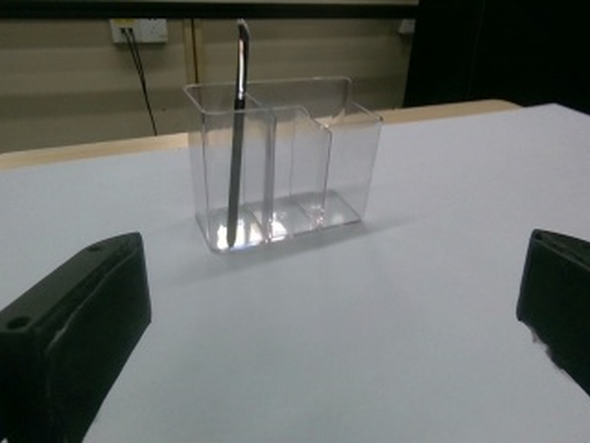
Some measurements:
> depth of the dark pen @ (x=238, y=130)
Answer in a sentence.
I'd say 0.237 metres.
> Distance between the dark pen @ (x=238, y=130) and pixel (x=115, y=65) please
Answer in a sentence.
That's roughly 1.292 metres.
> Measure how far pixel (x=28, y=155) and pixel (x=41, y=115) are from each other. Answer in a sentence.
My estimate is 1.019 metres.
